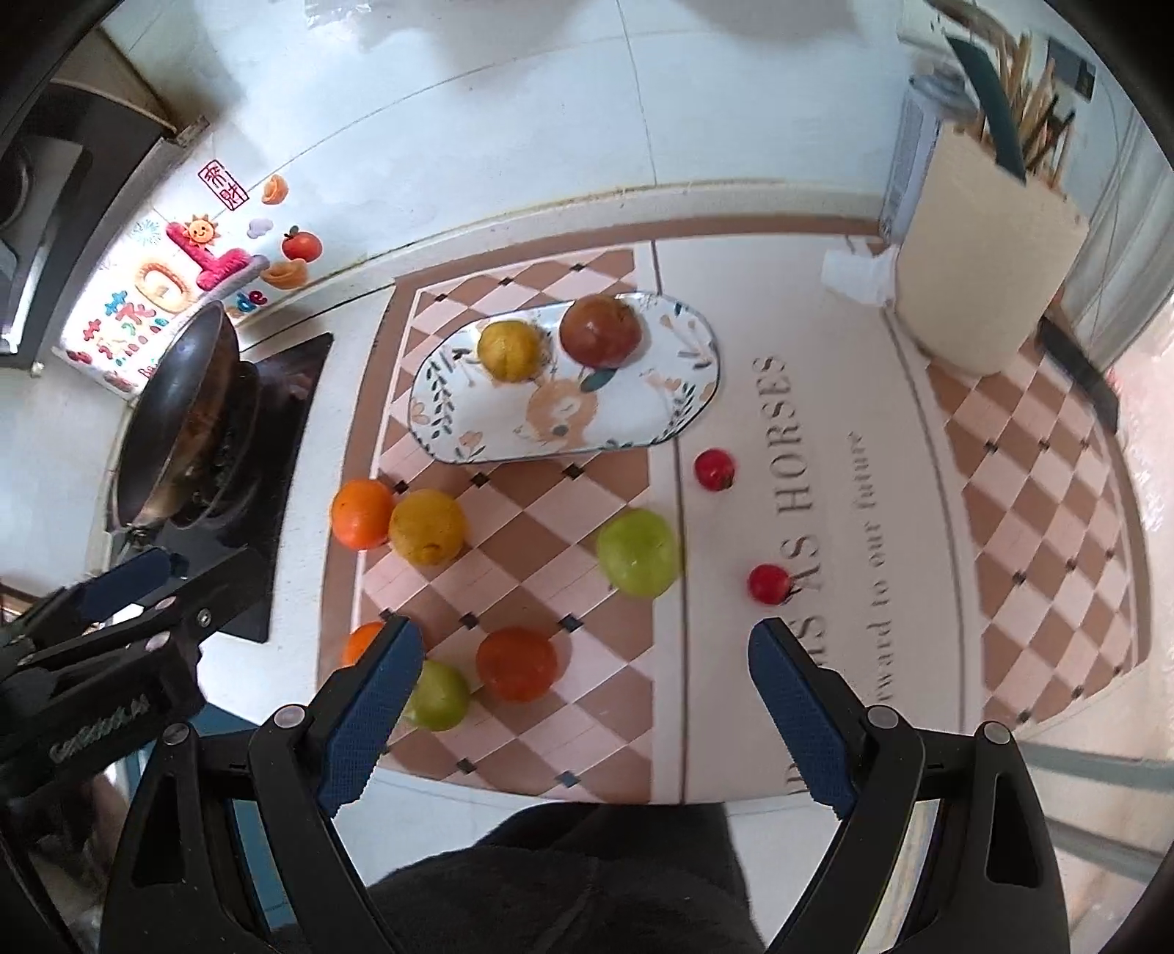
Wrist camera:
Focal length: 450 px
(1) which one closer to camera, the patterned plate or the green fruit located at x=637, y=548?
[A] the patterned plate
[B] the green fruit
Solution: B
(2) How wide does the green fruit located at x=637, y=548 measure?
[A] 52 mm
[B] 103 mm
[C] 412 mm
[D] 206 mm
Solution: A
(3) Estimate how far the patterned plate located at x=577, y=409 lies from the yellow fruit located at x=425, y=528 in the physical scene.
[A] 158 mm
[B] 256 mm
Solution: A
